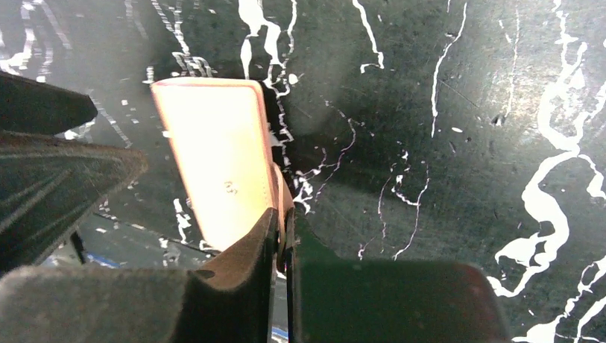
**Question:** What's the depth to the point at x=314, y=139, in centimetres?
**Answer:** Maybe 17.1 centimetres.

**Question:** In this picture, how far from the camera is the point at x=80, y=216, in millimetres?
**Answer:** 141 millimetres from the camera.

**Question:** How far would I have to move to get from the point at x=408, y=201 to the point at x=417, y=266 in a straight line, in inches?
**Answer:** I'd say 5.6 inches.

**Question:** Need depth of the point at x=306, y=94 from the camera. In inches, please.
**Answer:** Approximately 6.3 inches.

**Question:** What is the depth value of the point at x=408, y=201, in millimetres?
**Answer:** It's 169 millimetres away.

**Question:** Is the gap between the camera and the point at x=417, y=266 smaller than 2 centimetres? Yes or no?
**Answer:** No

